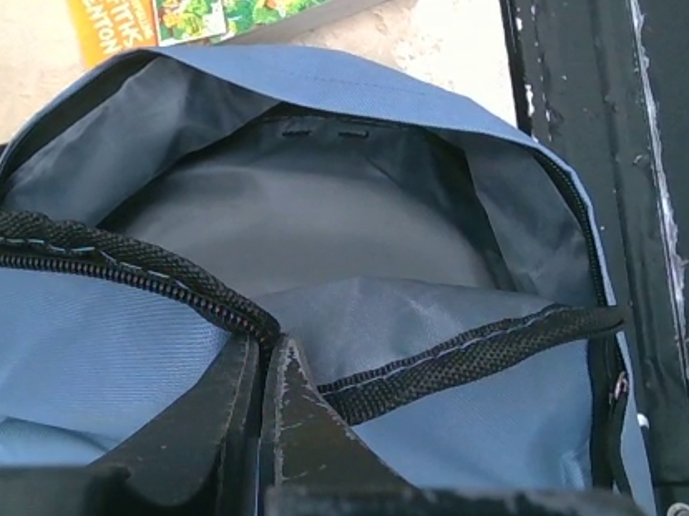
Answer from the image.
does the surface at x=191, y=417 exceed 0.06 metres in distance from the camera
Yes

is the camera less than 0.14 metres away from the surface at x=362, y=188
No

Which one is closer up, the black rail at x=658, y=173 or the surface at x=405, y=92?
The surface at x=405, y=92 is nearer the lens.

distance from camera to the surface at x=493, y=73? No need to be exact.
I'd say 0.36 metres.

The surface at x=171, y=30 — depth? No need to be exact.
Roughly 0.35 metres.

depth of the surface at x=430, y=32
No need to be exact.
The camera is 0.37 metres from the surface at x=430, y=32.

How far away does the surface at x=611, y=118 sit from the point where this was shot? No need to be exact.
Its depth is about 0.35 metres.

Tell me how far it is between the surface at x=493, y=73 and the black rail at x=658, y=173. No need to be exact.
The distance is about 0.10 metres.

